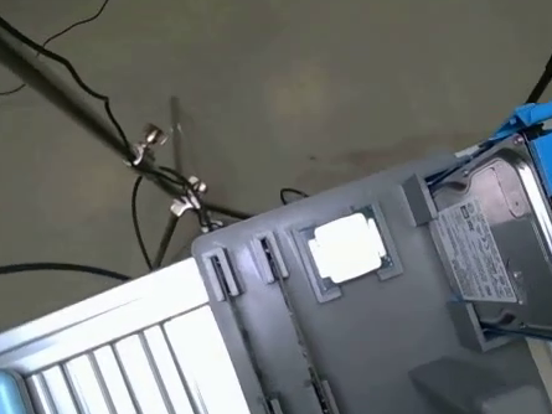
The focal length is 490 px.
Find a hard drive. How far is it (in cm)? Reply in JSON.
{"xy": [495, 229], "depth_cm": 25.5}
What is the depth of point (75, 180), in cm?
122.1
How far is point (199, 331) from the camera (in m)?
0.361
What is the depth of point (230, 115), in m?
1.236
